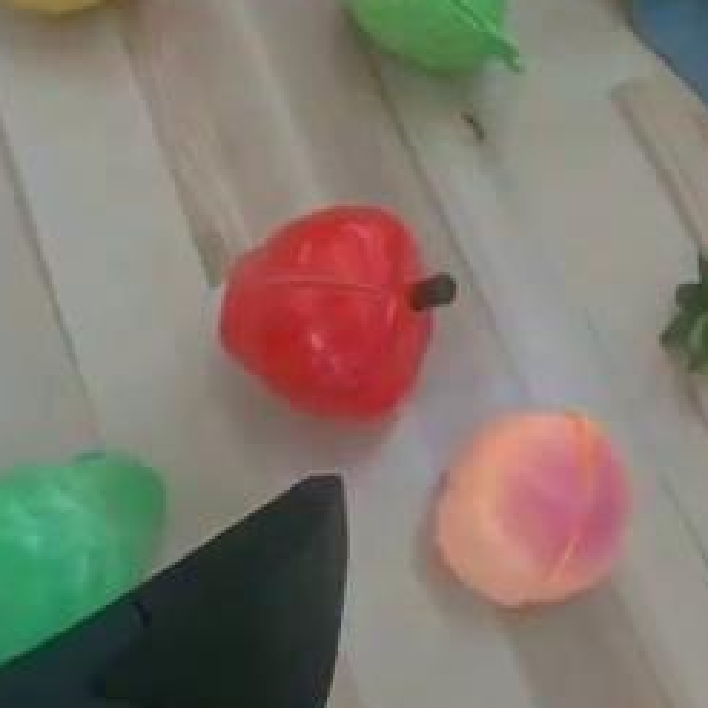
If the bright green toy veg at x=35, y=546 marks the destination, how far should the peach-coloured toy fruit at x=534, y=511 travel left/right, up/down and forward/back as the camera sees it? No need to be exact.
12 cm to the left, 0 cm down, 2 cm back

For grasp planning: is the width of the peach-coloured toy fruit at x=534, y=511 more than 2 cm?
yep

